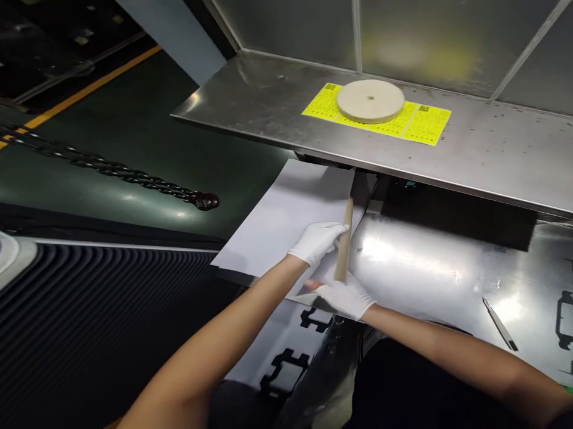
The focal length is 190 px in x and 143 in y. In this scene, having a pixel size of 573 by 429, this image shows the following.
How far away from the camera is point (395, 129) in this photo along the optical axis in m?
0.238

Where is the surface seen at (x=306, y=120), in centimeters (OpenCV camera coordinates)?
(2.7, -18.0, 29.8)

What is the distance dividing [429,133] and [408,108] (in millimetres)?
67

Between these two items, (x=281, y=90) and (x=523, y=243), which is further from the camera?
(x=523, y=243)

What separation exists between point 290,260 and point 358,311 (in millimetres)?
170

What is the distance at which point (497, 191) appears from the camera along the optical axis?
15.7 cm

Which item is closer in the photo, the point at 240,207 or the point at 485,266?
the point at 485,266

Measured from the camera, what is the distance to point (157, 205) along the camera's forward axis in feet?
7.331

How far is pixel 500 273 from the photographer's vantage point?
38.1cm

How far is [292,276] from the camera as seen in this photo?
1.192ft

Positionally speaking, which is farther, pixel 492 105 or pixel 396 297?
pixel 396 297

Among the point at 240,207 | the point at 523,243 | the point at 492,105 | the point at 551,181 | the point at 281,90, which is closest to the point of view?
the point at 551,181

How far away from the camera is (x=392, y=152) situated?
0.751 ft

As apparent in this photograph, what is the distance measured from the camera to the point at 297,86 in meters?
0.328

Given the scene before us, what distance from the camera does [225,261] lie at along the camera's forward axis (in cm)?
69.0

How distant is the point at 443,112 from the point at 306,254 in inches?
14.59

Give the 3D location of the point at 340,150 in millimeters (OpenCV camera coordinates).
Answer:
(65, -113, 258)

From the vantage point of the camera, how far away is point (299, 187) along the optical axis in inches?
26.63

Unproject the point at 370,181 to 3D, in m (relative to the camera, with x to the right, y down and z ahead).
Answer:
(0.255, -0.146, 0.605)

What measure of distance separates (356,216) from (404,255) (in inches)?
8.69

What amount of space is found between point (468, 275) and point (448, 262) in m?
0.076

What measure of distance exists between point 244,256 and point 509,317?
2.605 feet

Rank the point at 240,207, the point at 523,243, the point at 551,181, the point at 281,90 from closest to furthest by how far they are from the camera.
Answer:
the point at 551,181 < the point at 281,90 < the point at 523,243 < the point at 240,207
